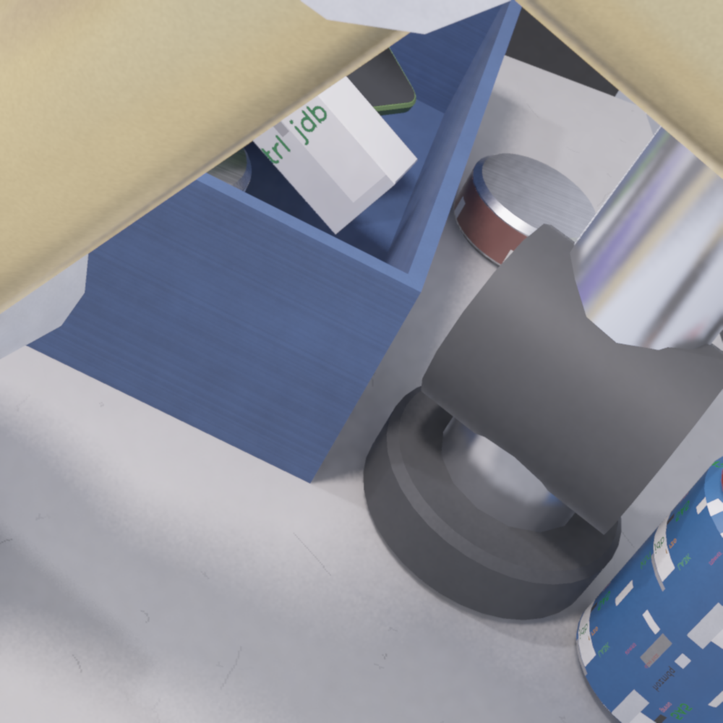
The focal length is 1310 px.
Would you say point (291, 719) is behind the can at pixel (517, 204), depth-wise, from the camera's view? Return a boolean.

false

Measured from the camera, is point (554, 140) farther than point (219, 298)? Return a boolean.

true

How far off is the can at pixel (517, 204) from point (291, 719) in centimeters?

approx 37.2 cm

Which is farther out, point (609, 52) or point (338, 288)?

Point (338, 288) is deeper.

